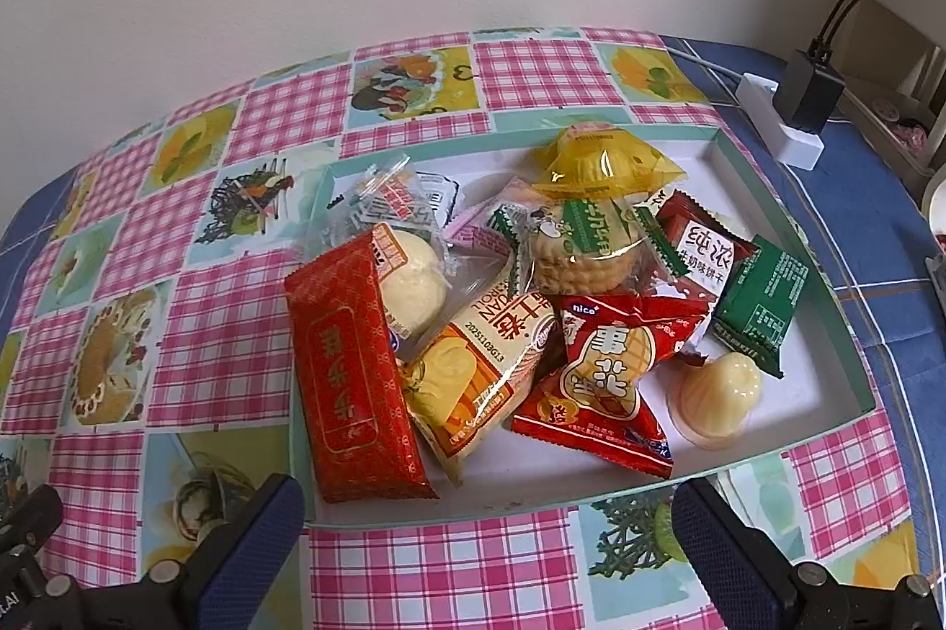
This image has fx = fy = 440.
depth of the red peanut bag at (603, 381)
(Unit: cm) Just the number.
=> 16.5
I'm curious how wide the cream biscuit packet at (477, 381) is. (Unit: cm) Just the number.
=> 4.6
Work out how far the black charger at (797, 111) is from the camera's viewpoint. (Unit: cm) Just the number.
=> 26.2
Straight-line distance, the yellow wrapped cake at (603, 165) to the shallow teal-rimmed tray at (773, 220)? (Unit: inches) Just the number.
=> 5.3
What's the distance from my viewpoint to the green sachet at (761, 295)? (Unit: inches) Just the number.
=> 7.9
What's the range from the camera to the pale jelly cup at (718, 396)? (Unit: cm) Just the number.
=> 17.7
